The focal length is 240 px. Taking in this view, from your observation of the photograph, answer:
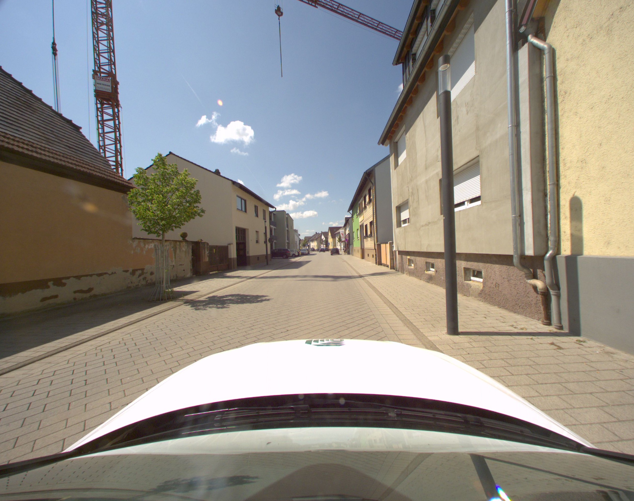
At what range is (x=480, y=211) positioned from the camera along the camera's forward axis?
17.6 feet

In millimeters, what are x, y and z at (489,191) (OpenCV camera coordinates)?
(3547, -1200, 5003)

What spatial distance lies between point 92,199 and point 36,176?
1.60 metres

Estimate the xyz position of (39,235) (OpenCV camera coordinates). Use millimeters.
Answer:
(-8053, -378, 6782)

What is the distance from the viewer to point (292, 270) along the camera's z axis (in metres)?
16.9

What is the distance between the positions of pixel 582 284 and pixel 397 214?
9.05m

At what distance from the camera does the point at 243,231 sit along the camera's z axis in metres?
23.1

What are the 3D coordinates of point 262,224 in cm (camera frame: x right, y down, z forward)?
(-697, -286, 2791)

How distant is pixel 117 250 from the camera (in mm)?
9242

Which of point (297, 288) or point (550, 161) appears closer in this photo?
point (550, 161)

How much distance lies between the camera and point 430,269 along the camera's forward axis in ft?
29.4

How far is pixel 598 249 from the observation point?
3.21 m

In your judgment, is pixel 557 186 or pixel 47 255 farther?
pixel 47 255

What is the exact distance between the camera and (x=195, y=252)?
14992 millimetres

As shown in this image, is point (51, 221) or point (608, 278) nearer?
point (608, 278)

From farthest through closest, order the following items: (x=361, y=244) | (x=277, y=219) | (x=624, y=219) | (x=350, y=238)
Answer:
(x=277, y=219), (x=350, y=238), (x=361, y=244), (x=624, y=219)

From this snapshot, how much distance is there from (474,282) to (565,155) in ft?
10.8

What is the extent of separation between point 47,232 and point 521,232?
1190 centimetres

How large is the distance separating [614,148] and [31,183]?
12.4m

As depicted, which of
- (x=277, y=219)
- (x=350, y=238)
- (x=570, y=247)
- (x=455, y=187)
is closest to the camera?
(x=570, y=247)

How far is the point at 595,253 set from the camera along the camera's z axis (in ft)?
10.6

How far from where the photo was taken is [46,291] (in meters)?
6.89

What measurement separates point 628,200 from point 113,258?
13.2 m
